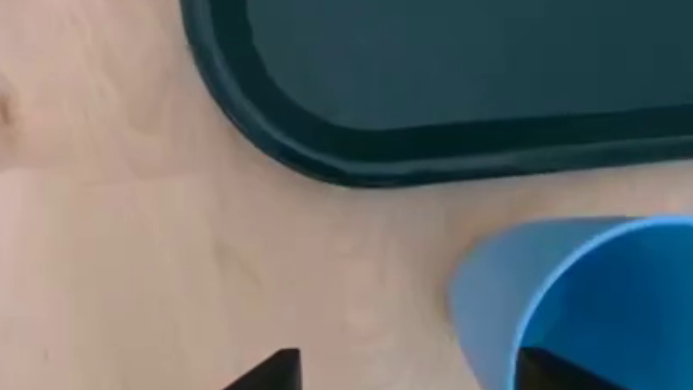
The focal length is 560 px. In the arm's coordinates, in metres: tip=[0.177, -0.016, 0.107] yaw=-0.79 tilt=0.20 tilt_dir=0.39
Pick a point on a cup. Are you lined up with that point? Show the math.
Cup: at (604, 274)
Where the gripper would land: (359, 275)
Offset right in the picture ≈ 0.089 m
Offset up in the picture ≈ 0.002 m
Picture right, in the arm's axes = (cos(yaw), sin(yaw)) = (cos(-0.79), sin(-0.79)) = (0.704, -0.710)
Picture up, in the arm's axes = (-sin(yaw), cos(yaw)) = (0.710, 0.704)
Move = offset right × picture right + offset up × picture up = 0.089 × (0.704, -0.710) + 0.002 × (0.710, 0.704) = (0.064, -0.062) m
Target = tip + move = (0.177, -0.016) + (0.064, -0.062) = (0.241, -0.078) m
Length of the move = √(0.064² + (-0.062)²) = 0.089 m
Lined up (within 0.02 m)? 0.089 ≥ 0.02, so no
